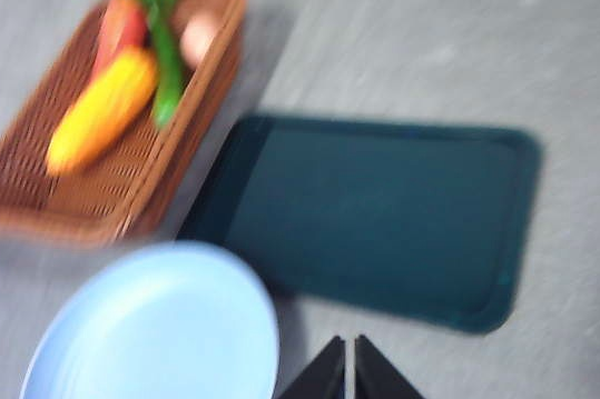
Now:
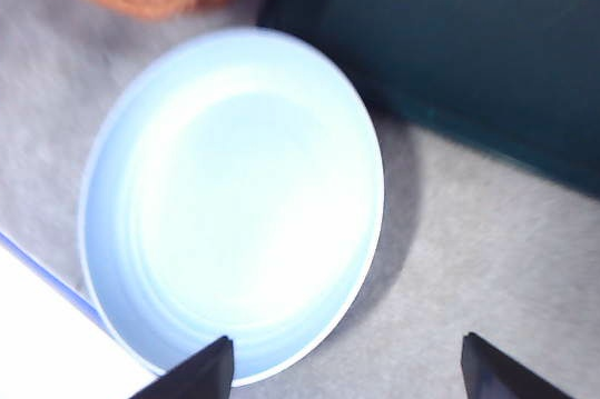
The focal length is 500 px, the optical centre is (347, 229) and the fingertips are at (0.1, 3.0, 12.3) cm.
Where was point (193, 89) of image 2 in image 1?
[122, 293]
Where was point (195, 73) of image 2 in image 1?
[125, 280]
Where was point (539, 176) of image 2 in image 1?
[384, 316]
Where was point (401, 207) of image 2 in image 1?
[291, 355]
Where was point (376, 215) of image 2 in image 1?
[272, 364]
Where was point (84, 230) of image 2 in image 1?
out of view
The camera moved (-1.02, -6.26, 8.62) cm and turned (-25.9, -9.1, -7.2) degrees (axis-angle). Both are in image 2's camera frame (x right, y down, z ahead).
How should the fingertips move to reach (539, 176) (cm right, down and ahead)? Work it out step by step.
In image 1: (384, 316)
Lens distortion: small
With the camera's turn undone = (384, 316) rotated by (25.9, 9.1, 7.2) degrees = (471, 94)
Disparity in y = 94 − 176 = -82 px
Pixels from centre = 94 − 229 = -135 px
Depth = (focal length × move down − pixels from centre × move ahead) ÷ disparity = (500 × (-6.26) − (-135) × 8.62) ÷ (-82) = (-3130 − (-1163.7)) ÷ (-82) = -1966.3 ÷ (-82) = 24.0 cm
Right of the camera = (x − centre x) × depth ÷ focal length = (539 − 347) × 24.0 ÷ 500 = 9.2 cm
Down from the camera = (y − centre y) × depth ÷ focal length = (176 − 229) × 24.0 ÷ 500 = -2.5 cm
Offset = (right, down, depth) − fingertips = (9.2, -2.5, 24.0) − (0.1, 3.0, 12.3) = (9.1, -5.5, 11.7) cm
Would closing now pinch that exact spot? no
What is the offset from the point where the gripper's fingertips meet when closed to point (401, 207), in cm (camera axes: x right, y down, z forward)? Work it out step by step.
In image 1: (291, 355)
Lens distortion: small
With the camera's turn undone = (291, 355) rotated by (25.9, 9.1, 7.2) degrees = (371, 122)
Disparity in y = 122 − 207 = -85 px
Pixels from centre = 122 − 229 = -107 px
Depth = (focal length × move down − pixels from centre × move ahead) ÷ disparity = (500 × (-6.26) − (-107) × 8.62) ÷ (-85) = (-3130 − (-922.34)) ÷ (-85) = -2207.66 ÷ (-85) = 26.0 cm
Right of the camera = (x − centre x) × depth ÷ focal length = (401 − 347) × 26.0 ÷ 500 = 2.8 cm
Down from the camera = (y − centre y) × depth ÷ focal length = (207 − 229) × 26.0 ÷ 500 = -1.1 cm
Offset = (right, down, depth) − fingertips = (2.8, -1.1, 26.0) − (0.1, 3.0, 12.3) = (2.7, -4.1, 13.7) cm
Would closing now pinch that exact spot? no
